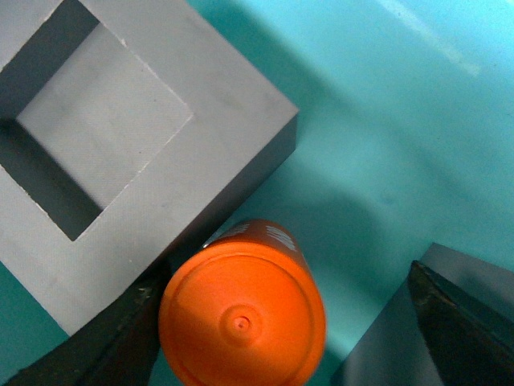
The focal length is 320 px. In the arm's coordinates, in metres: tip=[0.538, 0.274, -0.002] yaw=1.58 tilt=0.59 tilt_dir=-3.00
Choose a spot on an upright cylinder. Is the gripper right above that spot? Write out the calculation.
Upright cylinder: at (241, 318)
Going straight down, the gripper lands at: (282, 268)
Gap right in the picture ~ -0.011 m
Gap up in the picture ~ -0.010 m
Picture right, in the arm's axes = (cos(yaw), sin(yaw)) = (cos(1.58), sin(1.58)) = (-0.009, 1.000)
Picture up, in the arm's axes = (-sin(yaw), cos(yaw)) = (-1.000, -0.009)
Move = gap right * picture right + gap up * picture up = -0.011 * (-0.009, 1.000) + (-0.010) * (-1.000, -0.009) = (0.010, -0.011) m
Goal = tip + move = (0.538, 0.274) + (0.010, -0.011) = (0.548, 0.263) m
Distance to move = sqrt(0.010**2 + (-0.011)**2) = 0.015 m
Lined up (within 0.02 m)? 0.015 < 0.02, so yes
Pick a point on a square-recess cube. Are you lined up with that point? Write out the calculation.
Square-recess cube: at (120, 153)
Going straight down, the gripper lands at: (282, 268)
Gap right in the picture ~ -0.051 m
Gap up in the picture ~ 0.035 m
Picture right, in the arm's axes = (cos(yaw), sin(yaw)) = (cos(1.58), sin(1.58)) = (-0.009, 1.000)
Picture up, in the arm's axes = (-sin(yaw), cos(yaw)) = (-1.000, -0.009)
Move = gap right * picture right + gap up * picture up = -0.051 * (-0.009, 1.000) + 0.035 * (-1.000, -0.009) = (-0.035, -0.051) m
Goal = tip + move = (0.538, 0.274) + (-0.035, -0.051) = (0.503, 0.223) m
Distance to move = sqrt((-0.035)**2 + (-0.051)**2) = 0.062 m
Lined up (within 0.02 m)? 0.062 >= 0.02, so no
